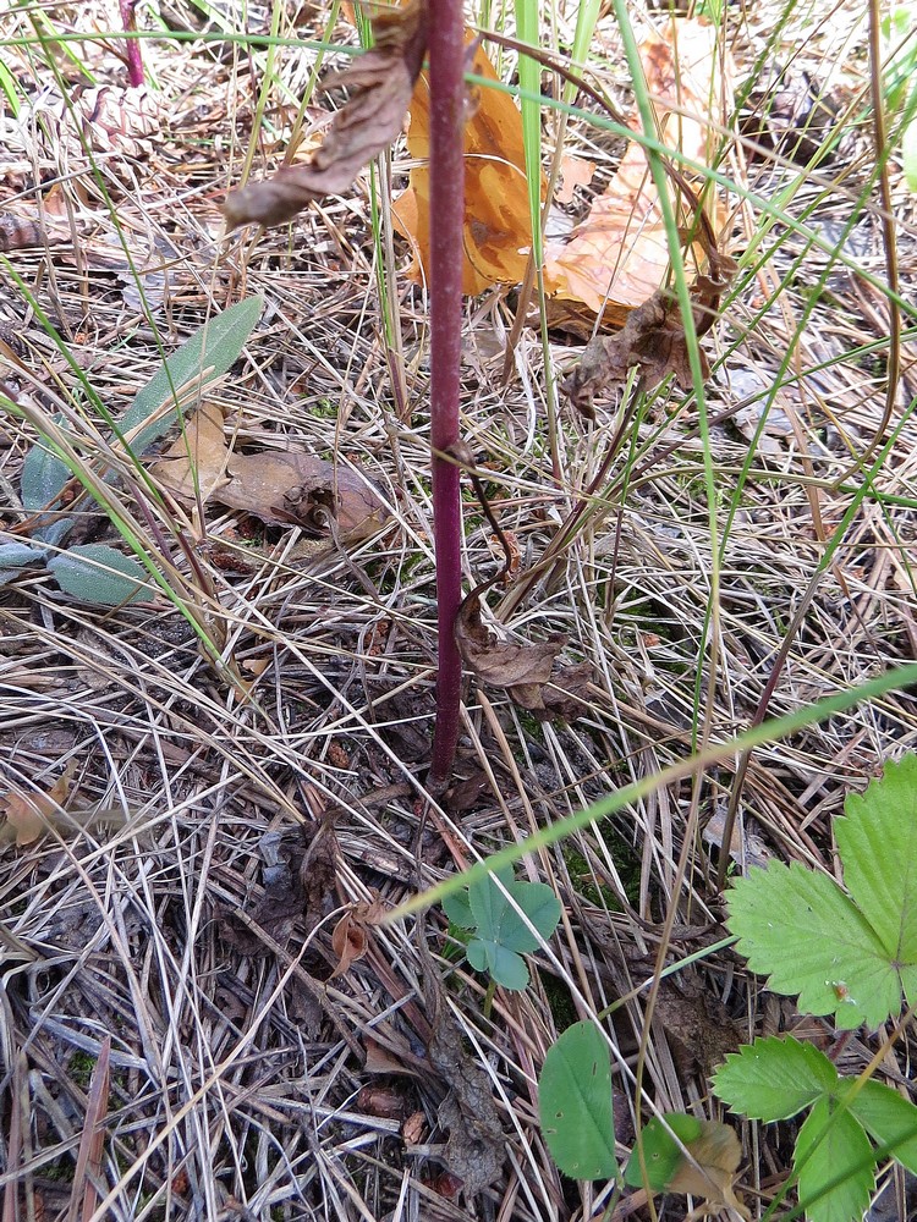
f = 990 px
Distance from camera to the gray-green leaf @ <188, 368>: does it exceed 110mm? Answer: Yep.
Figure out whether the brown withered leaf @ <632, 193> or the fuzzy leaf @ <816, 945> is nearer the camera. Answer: The fuzzy leaf.
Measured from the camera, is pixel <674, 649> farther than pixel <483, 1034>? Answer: Yep.
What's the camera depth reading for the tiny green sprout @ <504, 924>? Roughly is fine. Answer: About 197mm.
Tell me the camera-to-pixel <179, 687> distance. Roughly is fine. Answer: About 229mm.
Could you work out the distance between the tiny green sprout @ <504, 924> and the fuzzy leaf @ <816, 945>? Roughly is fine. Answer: About 59mm.
